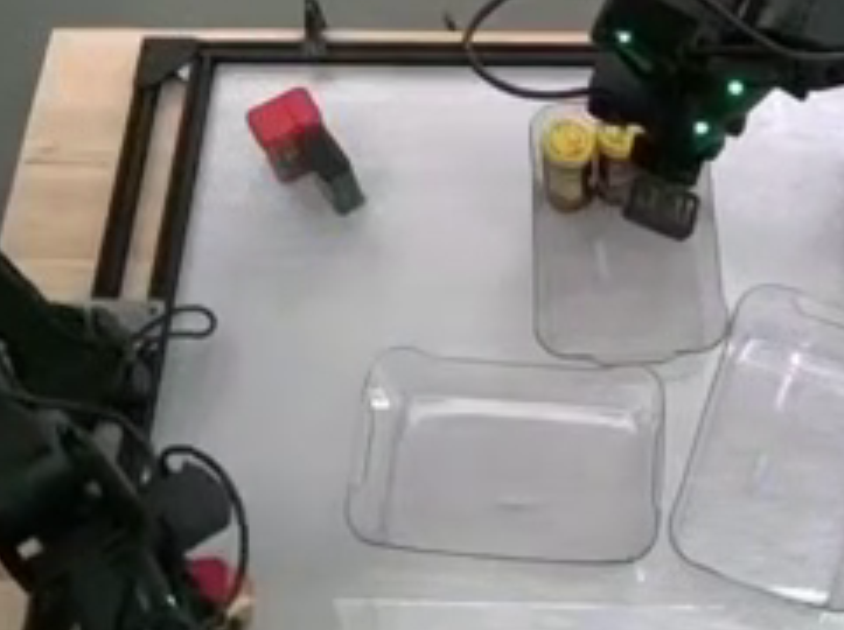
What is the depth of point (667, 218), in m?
0.82
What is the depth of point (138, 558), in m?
0.70
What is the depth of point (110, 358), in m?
0.92
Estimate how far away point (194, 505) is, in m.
0.81
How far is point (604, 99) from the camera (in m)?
0.81
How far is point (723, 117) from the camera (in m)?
0.81
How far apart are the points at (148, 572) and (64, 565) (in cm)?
4.9
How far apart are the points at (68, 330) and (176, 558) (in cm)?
21.6
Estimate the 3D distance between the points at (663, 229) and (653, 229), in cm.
0.8
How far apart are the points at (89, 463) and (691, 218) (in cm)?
43.6
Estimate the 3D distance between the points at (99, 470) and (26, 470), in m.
0.04
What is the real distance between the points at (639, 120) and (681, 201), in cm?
6.8
